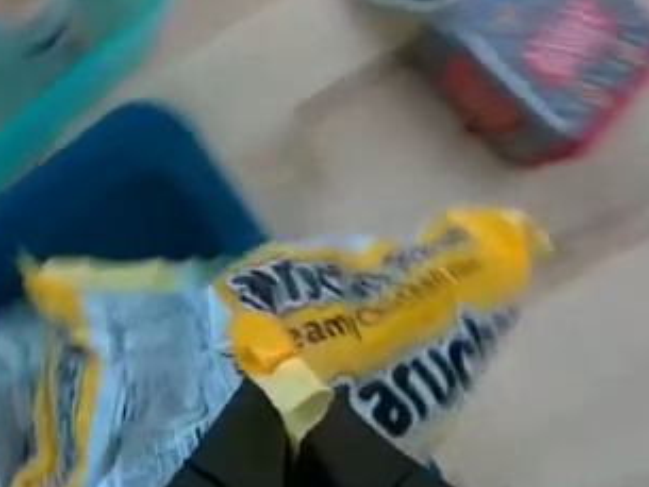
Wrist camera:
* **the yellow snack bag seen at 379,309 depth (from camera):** 0.130 meters.
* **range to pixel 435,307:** 0.140 meters.
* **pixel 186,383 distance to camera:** 0.214 meters.
